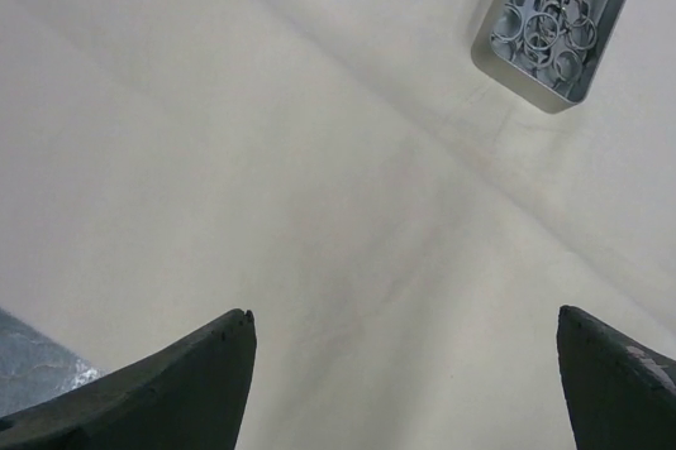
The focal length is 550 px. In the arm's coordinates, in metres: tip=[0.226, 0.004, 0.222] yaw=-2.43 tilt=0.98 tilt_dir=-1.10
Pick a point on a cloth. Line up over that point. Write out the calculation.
Cloth: pixel (195, 128)
Spot straight below the gripper: (293, 298)
Gap right in the picture ≈ -0.060 m
Gap up in the picture ≈ 0.103 m
Picture right, in the arm's axes = (cos(yaw), sin(yaw)) = (cos(-2.43), sin(-2.43)) = (-0.757, -0.653)
Picture up, in the arm's axes = (-sin(yaw), cos(yaw)) = (0.653, -0.757)
Move = gap right × picture right + gap up × picture up = -0.060 × (-0.757, -0.653) + 0.103 × (0.653, -0.757) = (0.113, -0.039) m
Target = tip + move = (0.226, 0.004) + (0.113, -0.039) = (0.339, -0.035) m
Distance to move = √(0.113² + (-0.039)²) = 0.120 m
Already lined up (within 0.02 m)? 0.120 ≥ 0.02, so no
